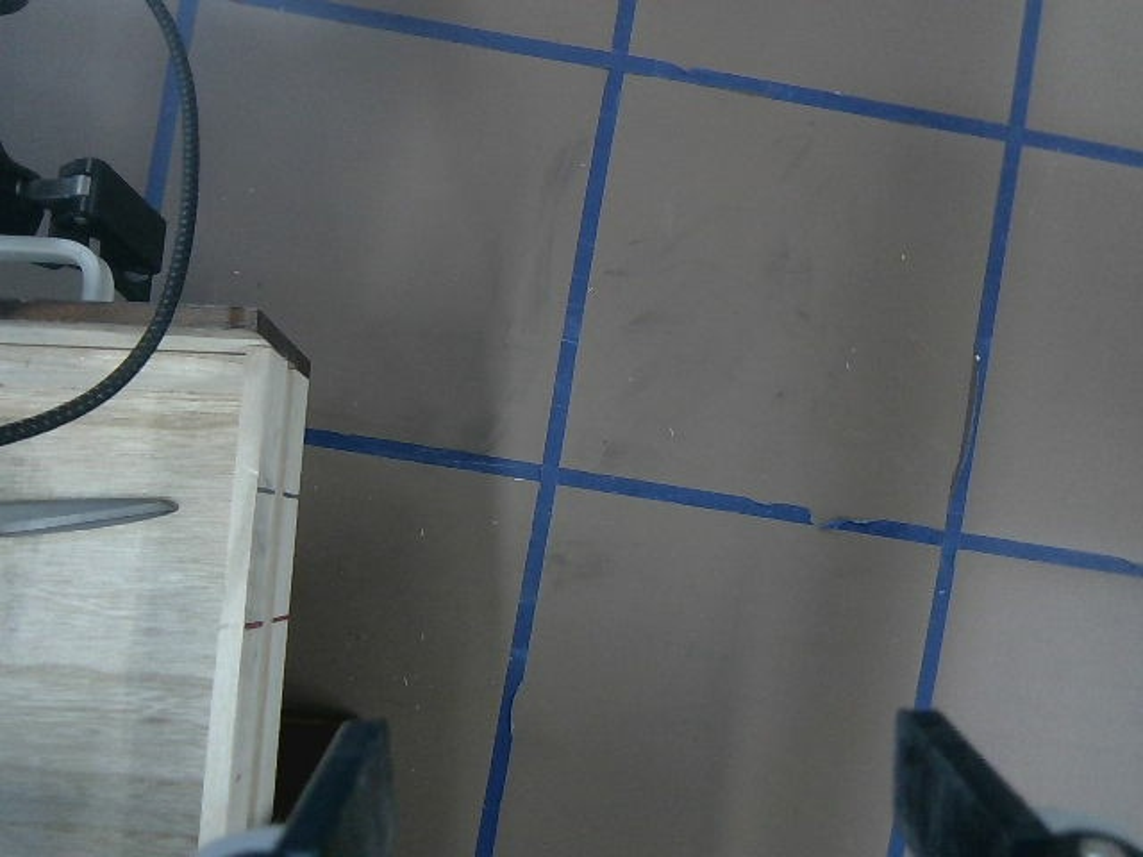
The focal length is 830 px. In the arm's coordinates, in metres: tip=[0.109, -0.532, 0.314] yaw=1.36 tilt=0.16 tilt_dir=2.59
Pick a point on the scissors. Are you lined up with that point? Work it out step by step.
Scissors: pixel (22, 516)
Where the gripper would land: (572, 558)
Offset right in the picture ≈ -0.239 m
Offset up in the picture ≈ 0.035 m
Picture right, in the arm's axes = (cos(yaw), sin(yaw)) = (cos(1.36), sin(1.36)) = (0.209, 0.978)
Picture up, in the arm's axes = (-sin(yaw), cos(yaw)) = (-0.978, 0.209)
Move = offset right · picture right + offset up · picture up = -0.239 · (0.209, 0.978) + 0.035 · (-0.978, 0.209) = (-0.084, -0.226) m
New position = tip + move = (0.109, -0.532) + (-0.084, -0.226) = (0.025, -0.758) m
Length of the move = √((-0.084)² + (-0.226)²) = 0.241 m
Lined up (within 0.02 m)? 0.241 ≥ 0.02, so no
